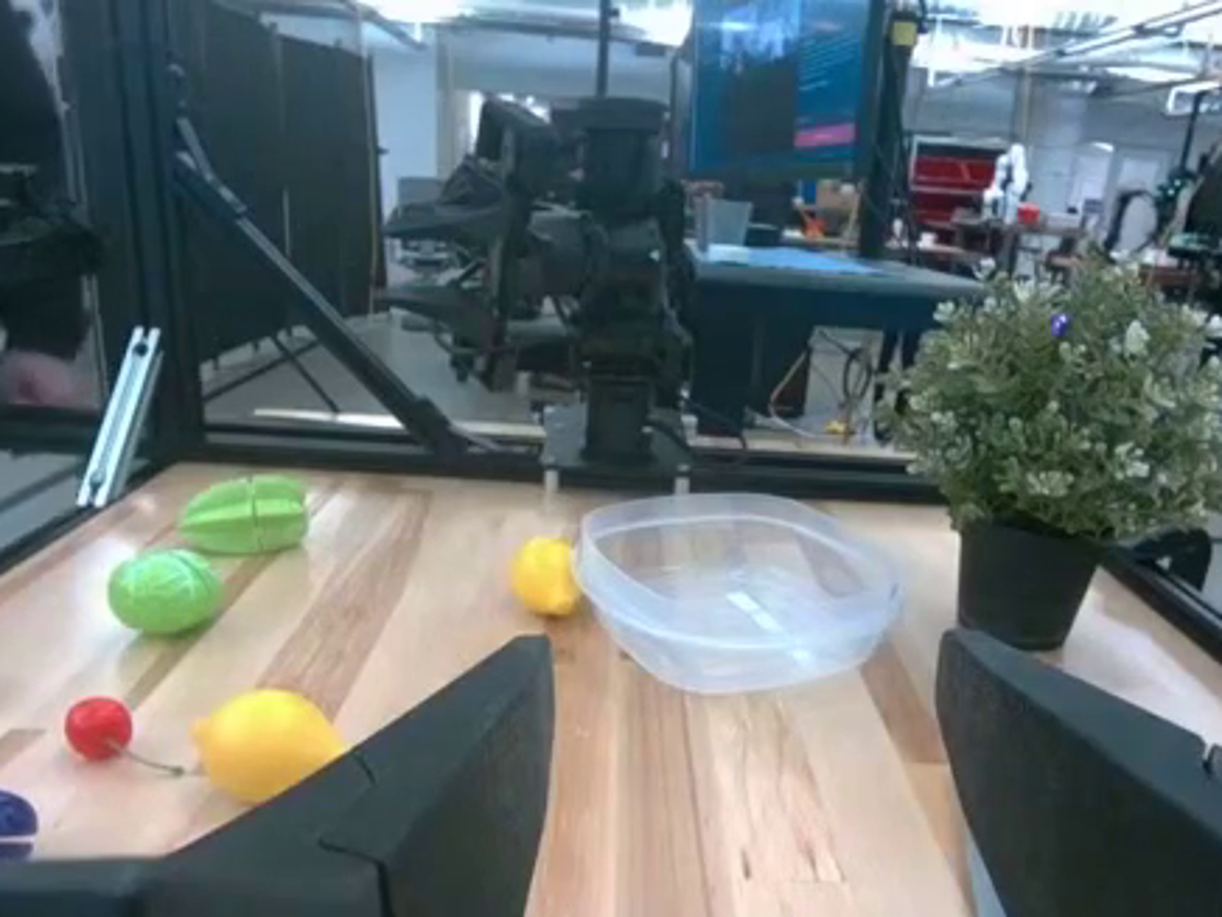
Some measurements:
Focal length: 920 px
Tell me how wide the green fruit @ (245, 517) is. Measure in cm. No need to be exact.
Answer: 5 cm
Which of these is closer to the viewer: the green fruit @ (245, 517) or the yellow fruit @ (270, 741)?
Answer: The yellow fruit
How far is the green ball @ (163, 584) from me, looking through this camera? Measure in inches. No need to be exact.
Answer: 18 in
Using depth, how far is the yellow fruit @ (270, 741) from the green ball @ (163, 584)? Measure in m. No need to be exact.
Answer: 0.16 m
